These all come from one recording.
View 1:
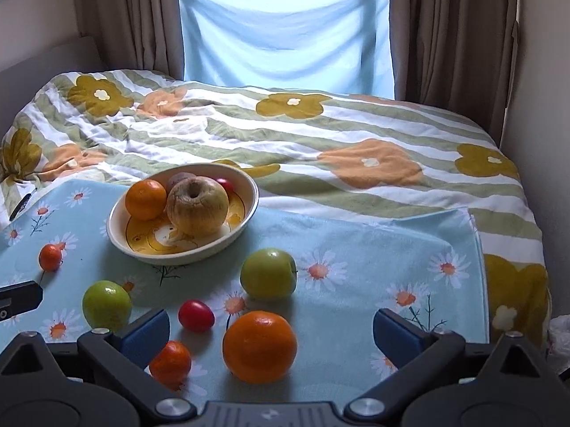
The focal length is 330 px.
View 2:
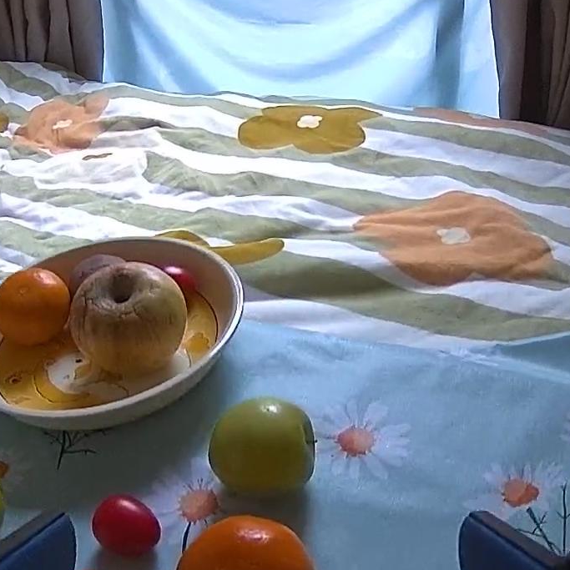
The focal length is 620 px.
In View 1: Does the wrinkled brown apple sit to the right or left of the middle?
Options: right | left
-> left
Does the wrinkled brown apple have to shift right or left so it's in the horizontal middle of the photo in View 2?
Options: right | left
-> right
